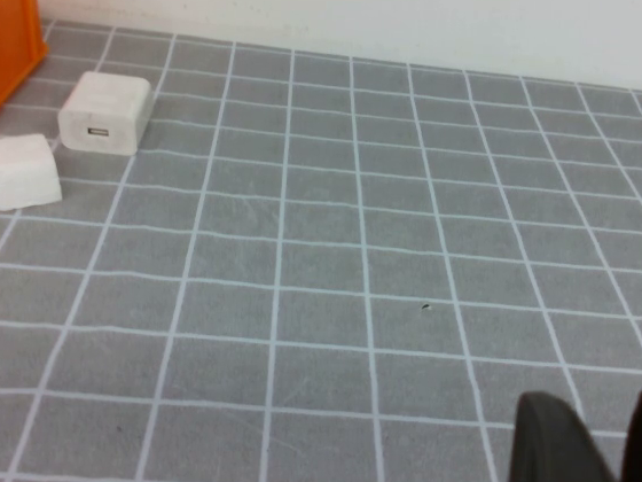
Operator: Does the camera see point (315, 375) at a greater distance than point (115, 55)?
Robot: no
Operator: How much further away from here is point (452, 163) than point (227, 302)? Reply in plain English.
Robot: Relative to point (227, 302), point (452, 163) is further back by 13.4 centimeters.
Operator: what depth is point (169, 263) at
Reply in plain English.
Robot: Point (169, 263) has a depth from the camera of 38.8 centimeters.
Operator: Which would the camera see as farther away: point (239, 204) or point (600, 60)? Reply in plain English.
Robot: Comparing point (600, 60) and point (239, 204), the more distant object is point (600, 60).
